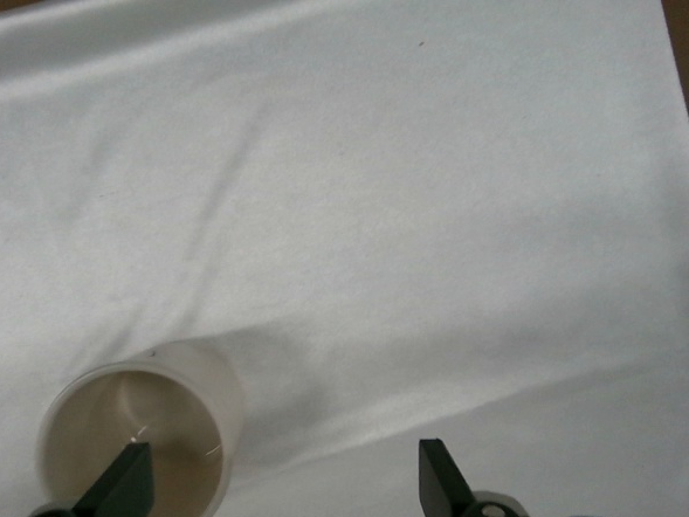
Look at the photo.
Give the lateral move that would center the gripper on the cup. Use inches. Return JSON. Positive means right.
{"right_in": -3.3}
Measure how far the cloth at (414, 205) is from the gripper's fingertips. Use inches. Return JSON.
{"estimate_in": 7.7}
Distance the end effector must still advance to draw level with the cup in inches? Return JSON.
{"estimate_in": 5.3}
